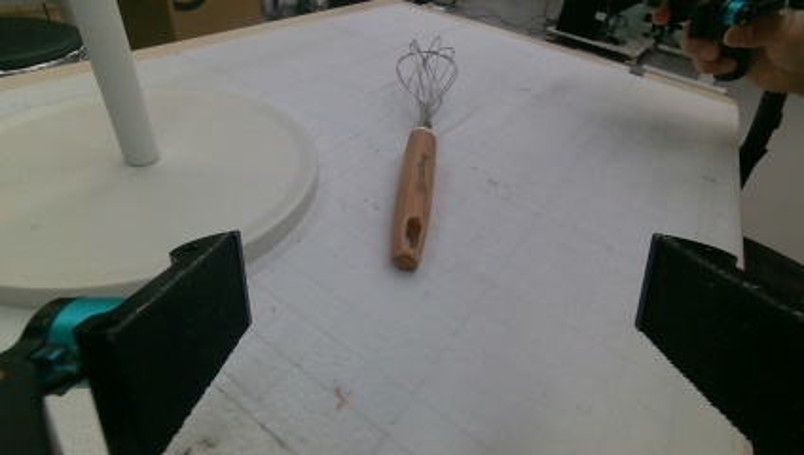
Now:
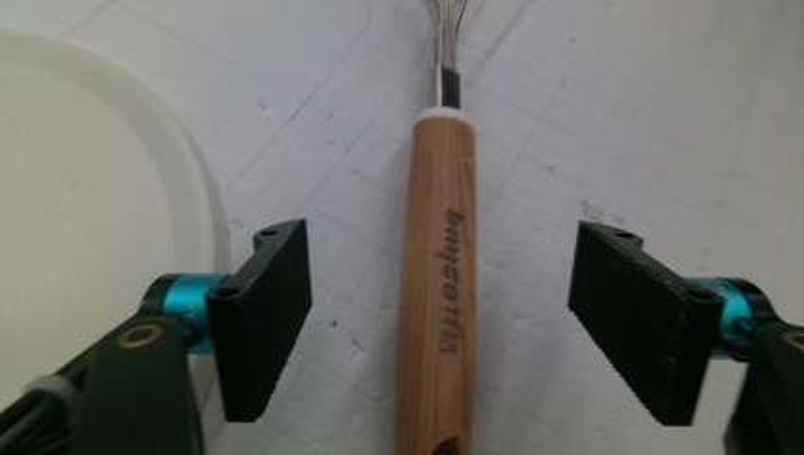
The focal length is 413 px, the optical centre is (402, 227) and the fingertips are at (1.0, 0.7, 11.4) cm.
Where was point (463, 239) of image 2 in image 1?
[428, 164]
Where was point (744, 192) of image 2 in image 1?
[570, 185]
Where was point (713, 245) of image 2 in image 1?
[552, 199]
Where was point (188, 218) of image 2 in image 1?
[306, 155]
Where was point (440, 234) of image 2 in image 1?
[418, 161]
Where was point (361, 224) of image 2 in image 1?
[381, 173]
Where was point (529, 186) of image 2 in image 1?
[463, 172]
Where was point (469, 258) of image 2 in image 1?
[430, 171]
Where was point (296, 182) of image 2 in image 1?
[352, 157]
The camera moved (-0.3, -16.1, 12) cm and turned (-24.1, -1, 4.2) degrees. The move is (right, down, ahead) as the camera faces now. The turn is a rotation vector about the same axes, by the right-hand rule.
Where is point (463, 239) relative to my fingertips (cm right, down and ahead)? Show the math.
In image 1: (428, 164)
Lens distortion: small
Corrected for the turn = (428, 164) rotated by (24.1, 1, -4.2) degrees = (428, -41)
Parallax in y = -41 - 239 = -280 px
Pixels from centre = -41 - 227 = -268 px
Depth = (focal length * move down - pixels from centre * move ahead) / parallax = (413 * (-16.1) - (-268) * 12) / (-280) = (-6649.3 - (-3216)) / (-280) = -3433.3 / (-280) = 12.3 cm
Right of the camera = (x - centre x) * depth / focal length = (463 - 402) * 12.3 / 413 = 1.8 cm
Down from the camera = (y - centre y) * depth / focal length = (239 - 227) * 12.3 / 413 = 0.4 cm
From the fingertips = (right, down, depth) - fingertips = (1.8, 0.4, 12.3) - (1.0, 0.7, 11.4) = (0.8, -0.3, 0.9) cm
Between the fingers? maybe
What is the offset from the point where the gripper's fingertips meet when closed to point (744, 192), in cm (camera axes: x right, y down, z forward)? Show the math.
In image 1: (570, 185)
Lens distortion: small
Corrected for the turn = (570, 185) rotated by (24.1, 1, -4.2) degrees = (594, -27)
Parallax in y = -27 - 192 = -219 px
Pixels from centre = -27 - 227 = -254 px
Depth = (focal length * move down - pixels from centre * move ahead) / parallax = (413 * (-16.1) - (-254) * 12) / (-219) = (-6649.3 - (-3048)) / (-219) = -3601.3 / (-219) = 16.4 cm
Right of the camera = (x - centre x) * depth / focal length = (744 - 402) * 16.4 / 413 = 13.6 cm
Down from the camera = (y - centre y) * depth / focal length = (192 - 227) * 16.4 / 413 = -1.4 cm
From the fingertips = (right, down, depth) - fingertips = (13.6, -1.4, 16.4) - (1.0, 0.7, 11.4) = (12.6, -2.1, 5.0) cm
Between the fingers? no
